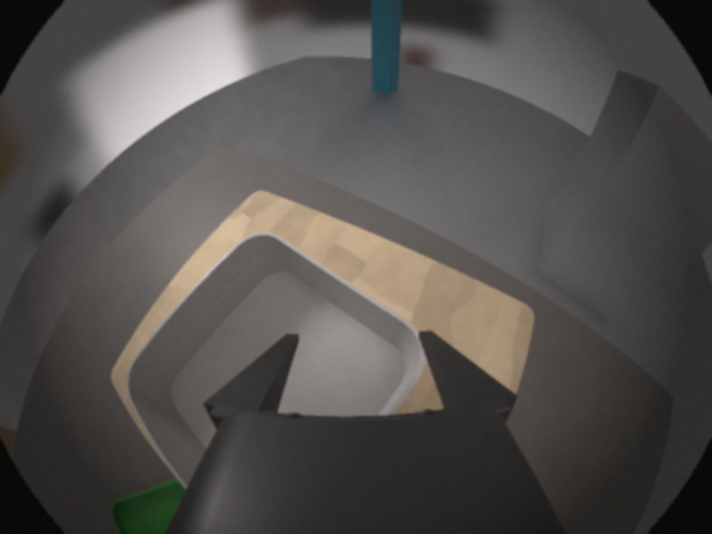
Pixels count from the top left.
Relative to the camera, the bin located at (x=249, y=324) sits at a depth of 24 centimeters.
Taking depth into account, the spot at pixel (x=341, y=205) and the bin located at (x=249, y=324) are 19 centimeters apart.
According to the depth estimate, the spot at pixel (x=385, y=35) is 162 centimeters from the camera.
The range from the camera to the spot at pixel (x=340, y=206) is 33 centimeters.
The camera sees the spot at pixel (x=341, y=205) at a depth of 33 centimeters.
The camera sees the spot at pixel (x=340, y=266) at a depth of 27 centimeters.
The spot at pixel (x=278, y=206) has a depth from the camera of 33 centimeters.
